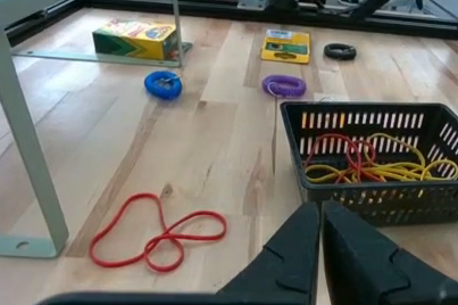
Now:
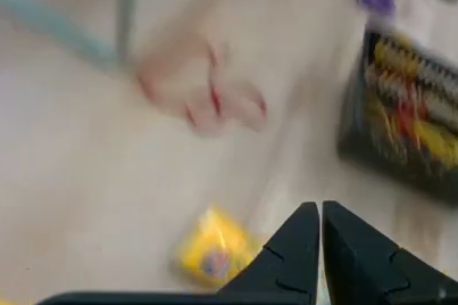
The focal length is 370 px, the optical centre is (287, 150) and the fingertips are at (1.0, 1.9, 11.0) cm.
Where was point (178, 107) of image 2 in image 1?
[134, 260]
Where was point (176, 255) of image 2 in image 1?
out of view
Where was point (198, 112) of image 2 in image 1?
[156, 255]
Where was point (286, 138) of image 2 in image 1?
[256, 237]
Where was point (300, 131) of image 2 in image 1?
[267, 223]
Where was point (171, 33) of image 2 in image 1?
[107, 200]
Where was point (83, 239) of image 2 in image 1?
out of view
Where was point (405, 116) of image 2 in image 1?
[359, 165]
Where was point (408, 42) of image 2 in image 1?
[328, 104]
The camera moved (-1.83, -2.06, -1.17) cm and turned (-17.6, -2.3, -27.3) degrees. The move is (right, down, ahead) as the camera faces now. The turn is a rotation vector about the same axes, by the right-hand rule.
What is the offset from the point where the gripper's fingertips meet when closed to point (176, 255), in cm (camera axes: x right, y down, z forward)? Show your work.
Same point in image 1: out of view, so can't triangulate
Depth ≈ 20.3 cm
Right of the camera = (x - centre x) × depth / focal length = (176 - 287) × 20.3 / 370 = -6.1 cm
Down from the camera = (y - centre y) × depth / focal length = (255 - 150) × 20.3 / 370 = 5.8 cm
Offset = (right, down, depth) - fingertips = (-6.1, 5.8, 20.3) - (1.0, 1.9, 11.0) = (-7.1, 3.9, 9.3) cm
Is that point where the fingertips would close? no
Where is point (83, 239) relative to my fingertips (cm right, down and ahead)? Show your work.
Same point in image 1: out of view, so can't triangulate
Depth ≈ 18.8 cm
Right of the camera ≈ -10.5 cm
Down from the camera ≈ 4.6 cm
Offset = (right, down, depth) - fingertips = (-10.5, 4.6, 18.8) - (1.0, 1.9, 11.0) = (-11.5, 2.7, 7.8) cm
Is that point where the fingertips would close? no
